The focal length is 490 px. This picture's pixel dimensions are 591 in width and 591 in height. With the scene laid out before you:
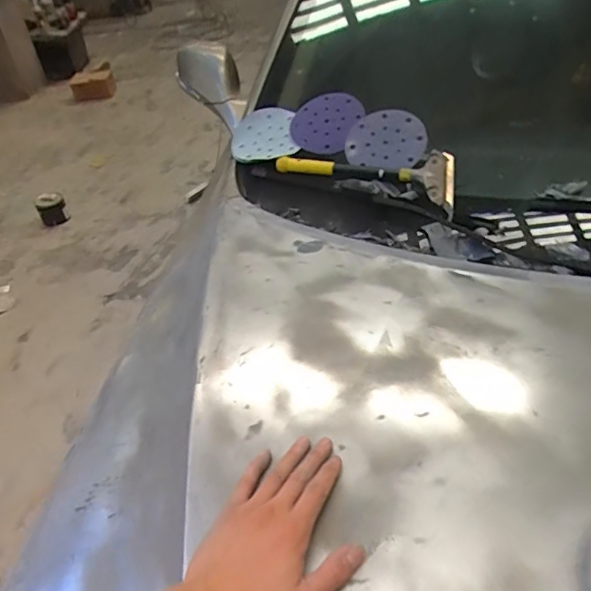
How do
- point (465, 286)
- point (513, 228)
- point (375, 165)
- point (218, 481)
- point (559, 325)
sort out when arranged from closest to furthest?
point (218, 481), point (559, 325), point (465, 286), point (513, 228), point (375, 165)

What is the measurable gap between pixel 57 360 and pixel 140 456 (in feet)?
5.178

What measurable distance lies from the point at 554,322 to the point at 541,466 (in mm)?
190

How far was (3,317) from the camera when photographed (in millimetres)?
2107

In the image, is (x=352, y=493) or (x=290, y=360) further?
(x=290, y=360)

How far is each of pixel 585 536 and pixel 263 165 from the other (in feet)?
2.487

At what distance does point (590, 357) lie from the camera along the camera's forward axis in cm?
52.3

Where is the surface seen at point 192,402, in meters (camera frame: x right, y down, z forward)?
(-0.119, 0.124, 0.560)

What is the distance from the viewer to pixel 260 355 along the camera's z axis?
23.01 inches

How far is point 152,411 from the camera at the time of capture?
579 millimetres

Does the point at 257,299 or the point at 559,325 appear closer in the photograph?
the point at 559,325

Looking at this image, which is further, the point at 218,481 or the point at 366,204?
the point at 366,204

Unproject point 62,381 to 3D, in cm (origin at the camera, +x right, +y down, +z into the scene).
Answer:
(-88.2, 32.5, 183.6)

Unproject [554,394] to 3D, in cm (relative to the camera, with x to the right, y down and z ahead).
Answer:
(26.6, 10.2, 49.8)

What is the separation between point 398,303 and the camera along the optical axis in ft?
2.032

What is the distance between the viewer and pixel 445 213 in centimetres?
80.7

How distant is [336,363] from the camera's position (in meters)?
0.562

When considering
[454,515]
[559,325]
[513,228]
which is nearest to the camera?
[454,515]

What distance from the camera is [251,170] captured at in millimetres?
937

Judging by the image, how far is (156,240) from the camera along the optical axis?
2.563 m

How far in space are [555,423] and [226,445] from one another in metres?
0.329

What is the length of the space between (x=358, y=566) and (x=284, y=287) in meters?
0.367

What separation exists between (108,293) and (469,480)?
209.8cm
